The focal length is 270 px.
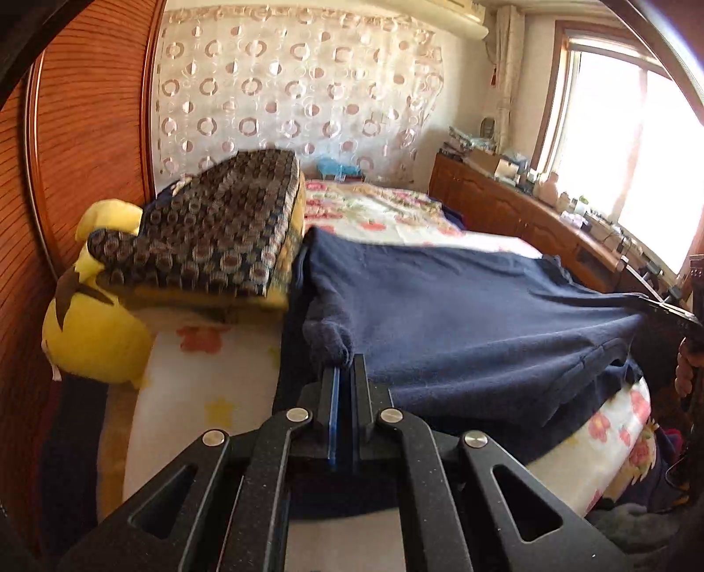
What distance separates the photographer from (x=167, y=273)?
6.50 inches

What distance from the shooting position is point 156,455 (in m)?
0.124

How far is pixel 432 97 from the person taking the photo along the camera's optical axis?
1705 millimetres

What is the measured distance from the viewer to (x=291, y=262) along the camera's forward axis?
0.246 metres

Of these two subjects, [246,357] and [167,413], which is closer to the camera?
[167,413]

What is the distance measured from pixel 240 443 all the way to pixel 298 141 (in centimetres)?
210.7

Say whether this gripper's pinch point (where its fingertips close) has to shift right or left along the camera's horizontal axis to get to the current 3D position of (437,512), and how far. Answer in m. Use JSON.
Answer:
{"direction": "right", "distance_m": 0.020}

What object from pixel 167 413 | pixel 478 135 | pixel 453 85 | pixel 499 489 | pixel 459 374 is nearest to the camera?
pixel 499 489

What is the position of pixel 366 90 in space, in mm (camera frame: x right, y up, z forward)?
(154, 1539, 1610)

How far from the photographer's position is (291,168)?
32.9 centimetres

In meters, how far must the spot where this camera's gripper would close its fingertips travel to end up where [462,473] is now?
0.081

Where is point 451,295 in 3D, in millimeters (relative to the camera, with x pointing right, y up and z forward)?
(120, 1, 294)

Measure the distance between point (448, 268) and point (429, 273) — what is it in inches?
1.62

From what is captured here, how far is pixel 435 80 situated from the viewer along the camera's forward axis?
5.282 ft

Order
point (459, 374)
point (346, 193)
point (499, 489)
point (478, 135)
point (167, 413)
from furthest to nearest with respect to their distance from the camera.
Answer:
point (478, 135) > point (346, 193) > point (459, 374) > point (167, 413) > point (499, 489)

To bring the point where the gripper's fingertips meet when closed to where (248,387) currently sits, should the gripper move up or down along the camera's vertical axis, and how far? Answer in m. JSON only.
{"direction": "down", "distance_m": 0.034}

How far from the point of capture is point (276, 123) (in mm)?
1635

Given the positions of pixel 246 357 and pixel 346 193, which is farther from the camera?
pixel 346 193

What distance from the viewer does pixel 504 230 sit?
58.86 inches

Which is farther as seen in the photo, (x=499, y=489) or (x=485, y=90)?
(x=485, y=90)

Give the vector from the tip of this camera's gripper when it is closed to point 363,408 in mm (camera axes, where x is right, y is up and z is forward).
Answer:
(6, -2, -48)

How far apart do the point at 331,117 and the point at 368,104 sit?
0.300m

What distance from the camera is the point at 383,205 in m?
1.286

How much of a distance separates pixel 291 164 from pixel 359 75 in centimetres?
188.2

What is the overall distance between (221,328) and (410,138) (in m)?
2.228

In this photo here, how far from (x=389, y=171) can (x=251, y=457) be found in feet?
7.558

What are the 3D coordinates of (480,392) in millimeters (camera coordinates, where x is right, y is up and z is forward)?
(98, -70, 172)
